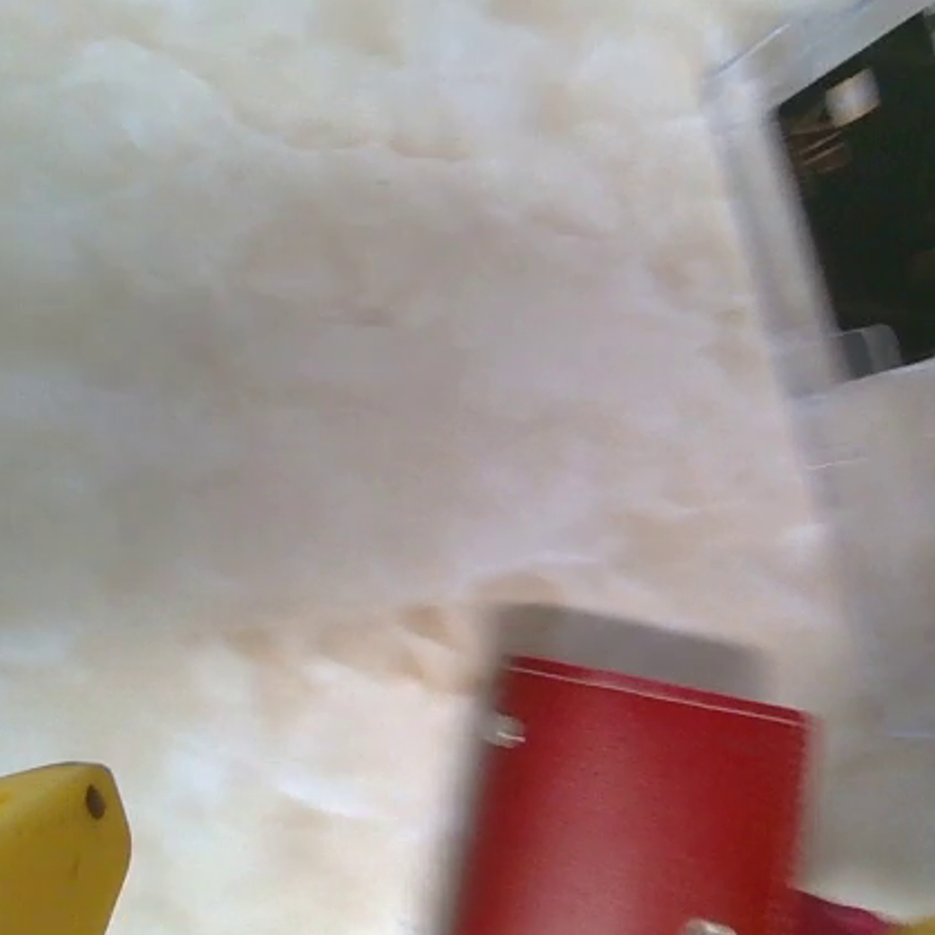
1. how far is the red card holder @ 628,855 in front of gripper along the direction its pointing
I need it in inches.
2.5 inches
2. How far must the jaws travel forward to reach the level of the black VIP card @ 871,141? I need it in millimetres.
183 millimetres
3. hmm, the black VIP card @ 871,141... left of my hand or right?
right
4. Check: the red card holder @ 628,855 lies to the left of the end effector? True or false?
false
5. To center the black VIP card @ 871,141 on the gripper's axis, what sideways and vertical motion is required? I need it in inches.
3.3 inches to the right, 2.2 inches up
